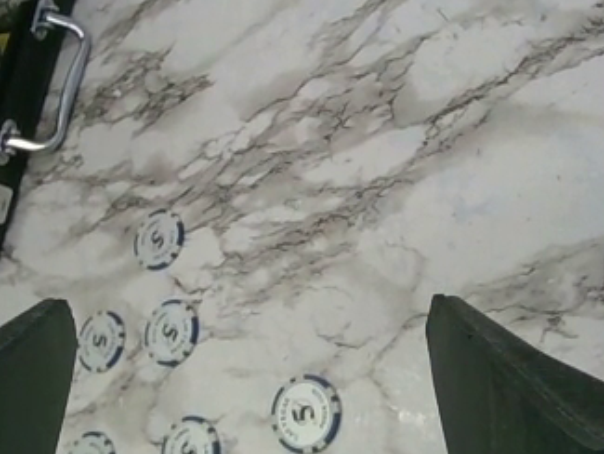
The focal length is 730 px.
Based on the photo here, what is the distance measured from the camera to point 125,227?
490mm

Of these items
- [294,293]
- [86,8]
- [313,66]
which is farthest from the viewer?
[86,8]

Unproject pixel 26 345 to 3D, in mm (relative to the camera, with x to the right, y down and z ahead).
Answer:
(-46, 20, 119)

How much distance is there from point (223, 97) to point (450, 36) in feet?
0.51

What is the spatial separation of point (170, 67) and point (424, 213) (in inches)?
9.11

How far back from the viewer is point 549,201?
0.34 meters

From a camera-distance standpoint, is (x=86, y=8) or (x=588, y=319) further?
(x=86, y=8)

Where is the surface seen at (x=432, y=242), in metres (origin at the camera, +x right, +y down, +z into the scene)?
(0.065, 0.008, 0.370)

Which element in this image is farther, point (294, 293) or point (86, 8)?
point (86, 8)

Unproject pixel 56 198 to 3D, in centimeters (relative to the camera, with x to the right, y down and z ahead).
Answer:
(-18.3, -2.2, 53.8)

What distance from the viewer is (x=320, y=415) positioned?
372 mm

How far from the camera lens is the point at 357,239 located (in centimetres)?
39.3

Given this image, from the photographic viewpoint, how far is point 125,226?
49.1 centimetres

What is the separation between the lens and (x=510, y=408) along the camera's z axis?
0.10 metres

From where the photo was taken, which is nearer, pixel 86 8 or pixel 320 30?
pixel 320 30

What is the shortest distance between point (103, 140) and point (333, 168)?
201 millimetres

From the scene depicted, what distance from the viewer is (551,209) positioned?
0.34 meters

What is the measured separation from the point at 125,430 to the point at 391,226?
0.673 feet

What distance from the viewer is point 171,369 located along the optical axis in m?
0.43

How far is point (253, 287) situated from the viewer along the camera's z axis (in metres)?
0.42

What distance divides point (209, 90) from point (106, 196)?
0.10m

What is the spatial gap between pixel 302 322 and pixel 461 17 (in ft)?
0.61

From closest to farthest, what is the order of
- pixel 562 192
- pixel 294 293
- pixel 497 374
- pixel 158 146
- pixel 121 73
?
pixel 497 374, pixel 562 192, pixel 294 293, pixel 158 146, pixel 121 73
